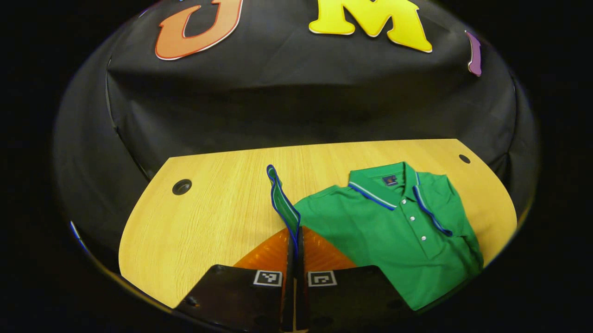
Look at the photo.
Quick one: depth of the shirt seen at (394, 231)? -> Looking through the camera, the shirt seen at (394, 231) is about 173mm away.
Guess how far point (314, 126) is from the lens. -> The scene depth at point (314, 126) is 345mm.
Which one's further back, the booth wall seen at (296, 101) or point (284, 232)? -> Out of the booth wall seen at (296, 101) and point (284, 232), the one further from the camera is the booth wall seen at (296, 101).
From the camera's point of view, which is nearer: point (254, 268) or point (222, 240)? -> The nearer to the camera, of point (254, 268) and point (222, 240), is point (254, 268).
Tell me whether point (394, 104) is closer to the camera than point (254, 75). (Y/N) -> N.
Give me the depth of point (314, 99). -> Along the camera's viewing axis, point (314, 99) is 295mm out.
how far is the shirt seen at (394, 231) from the booth wall seen at (296, 101) in real life -> The distance separating the booth wall seen at (296, 101) and the shirt seen at (394, 231) is roughly 340mm.
Length of the straight line joining point (314, 99) and point (254, 268)? -> The straight-line distance between point (314, 99) and point (254, 268) is 341mm.
